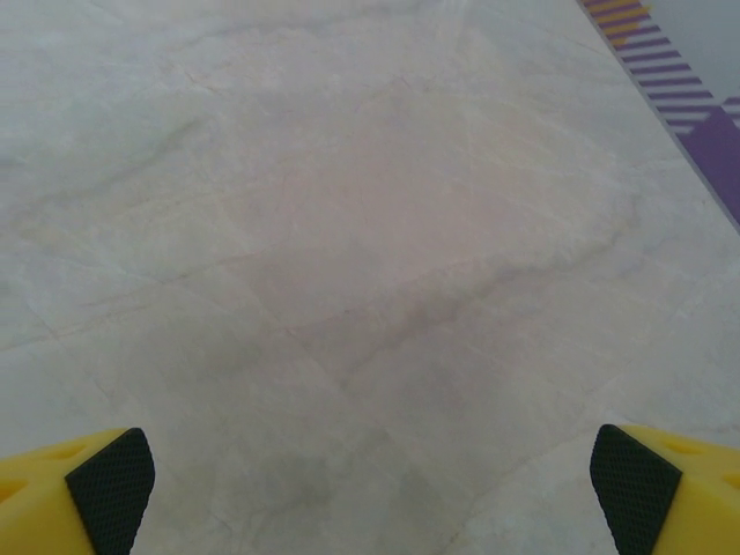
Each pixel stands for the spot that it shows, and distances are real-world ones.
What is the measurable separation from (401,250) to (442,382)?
0.055 m

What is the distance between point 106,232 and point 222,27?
0.397 ft

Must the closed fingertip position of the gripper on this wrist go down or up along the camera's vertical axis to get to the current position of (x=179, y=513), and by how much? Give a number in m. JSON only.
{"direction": "down", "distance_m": 0.035}

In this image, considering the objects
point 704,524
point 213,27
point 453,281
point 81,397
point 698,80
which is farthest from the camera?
point 698,80

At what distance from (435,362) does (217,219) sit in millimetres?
100

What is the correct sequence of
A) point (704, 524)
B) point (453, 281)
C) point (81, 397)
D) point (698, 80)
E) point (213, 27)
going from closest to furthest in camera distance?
1. point (704, 524)
2. point (81, 397)
3. point (453, 281)
4. point (213, 27)
5. point (698, 80)

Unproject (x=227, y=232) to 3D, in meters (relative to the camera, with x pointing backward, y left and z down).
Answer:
(-0.175, 0.053, -0.018)

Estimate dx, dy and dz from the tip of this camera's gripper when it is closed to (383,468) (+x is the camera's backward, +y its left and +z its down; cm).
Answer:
(-5.6, -0.5, 2.7)

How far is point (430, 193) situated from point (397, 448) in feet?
0.351

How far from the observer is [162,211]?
0.571 ft

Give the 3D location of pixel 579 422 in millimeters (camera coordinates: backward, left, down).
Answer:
(-167, -80, 53)

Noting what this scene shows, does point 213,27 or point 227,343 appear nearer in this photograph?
point 227,343

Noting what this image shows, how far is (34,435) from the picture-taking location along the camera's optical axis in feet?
0.446

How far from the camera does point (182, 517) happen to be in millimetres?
134

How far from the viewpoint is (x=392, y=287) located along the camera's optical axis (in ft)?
0.581

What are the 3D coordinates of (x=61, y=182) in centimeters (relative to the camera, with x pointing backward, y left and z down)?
(-17.2, 11.6, -3.7)

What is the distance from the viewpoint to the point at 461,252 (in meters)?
0.189

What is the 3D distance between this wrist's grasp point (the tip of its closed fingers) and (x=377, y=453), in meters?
0.062

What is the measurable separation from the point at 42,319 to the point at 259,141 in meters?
0.106

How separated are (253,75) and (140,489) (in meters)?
0.183

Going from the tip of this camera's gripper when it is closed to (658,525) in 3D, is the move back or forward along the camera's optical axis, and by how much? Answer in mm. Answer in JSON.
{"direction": "back", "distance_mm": 20}

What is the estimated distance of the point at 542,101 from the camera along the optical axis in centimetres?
23.7

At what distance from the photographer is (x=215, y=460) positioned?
141 mm

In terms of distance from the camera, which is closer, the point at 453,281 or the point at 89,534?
the point at 89,534

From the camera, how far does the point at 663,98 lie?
271 mm

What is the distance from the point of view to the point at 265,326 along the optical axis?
0.162 meters
